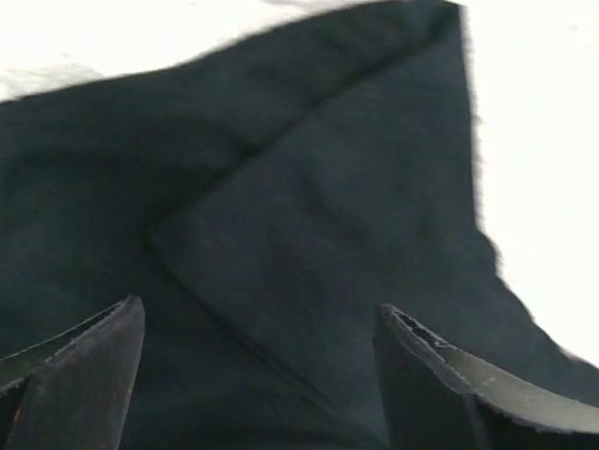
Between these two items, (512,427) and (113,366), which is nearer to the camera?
(512,427)

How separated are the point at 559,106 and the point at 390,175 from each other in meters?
0.09

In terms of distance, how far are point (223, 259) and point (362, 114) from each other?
0.08 metres

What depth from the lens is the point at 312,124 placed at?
0.19 metres

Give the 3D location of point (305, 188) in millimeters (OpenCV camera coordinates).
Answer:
(2, -14, 196)

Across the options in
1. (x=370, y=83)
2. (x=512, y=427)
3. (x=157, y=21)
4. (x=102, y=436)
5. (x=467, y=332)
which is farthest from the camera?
(x=467, y=332)

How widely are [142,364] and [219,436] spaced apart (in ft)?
0.17

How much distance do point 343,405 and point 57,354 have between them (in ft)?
0.52

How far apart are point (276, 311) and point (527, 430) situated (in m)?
0.15

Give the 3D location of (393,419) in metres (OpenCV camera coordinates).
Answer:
(0.024, 0.050, 0.122)

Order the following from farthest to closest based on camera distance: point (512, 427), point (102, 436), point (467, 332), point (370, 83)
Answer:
point (467, 332), point (370, 83), point (102, 436), point (512, 427)

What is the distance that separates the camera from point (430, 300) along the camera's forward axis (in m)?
0.23

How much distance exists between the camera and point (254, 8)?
0.17 m

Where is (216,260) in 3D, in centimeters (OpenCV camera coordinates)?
(-3.3, 1.4, 19.0)

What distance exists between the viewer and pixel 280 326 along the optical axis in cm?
20.5

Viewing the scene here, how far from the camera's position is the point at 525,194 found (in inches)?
9.26

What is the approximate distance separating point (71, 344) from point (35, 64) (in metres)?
0.10

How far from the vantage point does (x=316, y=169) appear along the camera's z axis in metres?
0.20

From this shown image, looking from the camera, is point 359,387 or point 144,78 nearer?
point 144,78

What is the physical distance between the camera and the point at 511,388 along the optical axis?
0.08 metres

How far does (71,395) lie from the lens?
94mm

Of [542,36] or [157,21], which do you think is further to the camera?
[542,36]

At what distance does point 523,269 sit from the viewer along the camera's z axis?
0.25m
